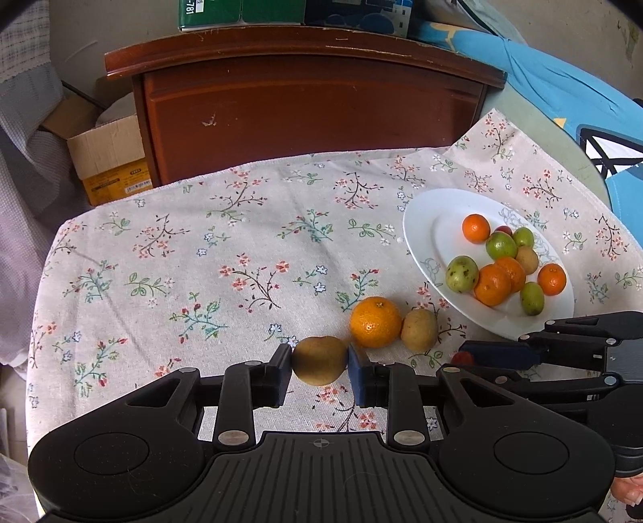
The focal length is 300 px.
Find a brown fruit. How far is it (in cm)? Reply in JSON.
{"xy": [320, 360], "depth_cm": 14.3}
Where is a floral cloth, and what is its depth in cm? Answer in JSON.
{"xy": [208, 271], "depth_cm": 22.8}
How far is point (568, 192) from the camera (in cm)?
27.1
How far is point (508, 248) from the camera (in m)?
0.246
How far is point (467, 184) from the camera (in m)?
0.367
